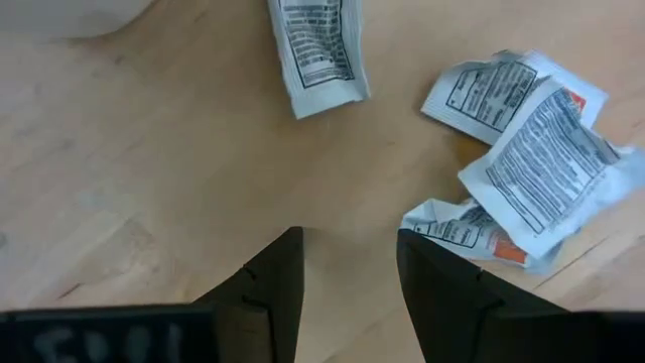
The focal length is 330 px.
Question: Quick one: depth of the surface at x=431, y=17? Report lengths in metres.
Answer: 0.097 m

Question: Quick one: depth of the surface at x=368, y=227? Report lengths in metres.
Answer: 0.113 m

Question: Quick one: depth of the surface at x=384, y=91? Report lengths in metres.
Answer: 0.101 m

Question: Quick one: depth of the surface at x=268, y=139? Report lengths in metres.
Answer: 0.100 m

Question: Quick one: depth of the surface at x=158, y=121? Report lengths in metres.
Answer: 0.094 m

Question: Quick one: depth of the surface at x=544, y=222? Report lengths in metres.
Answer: 0.118 m

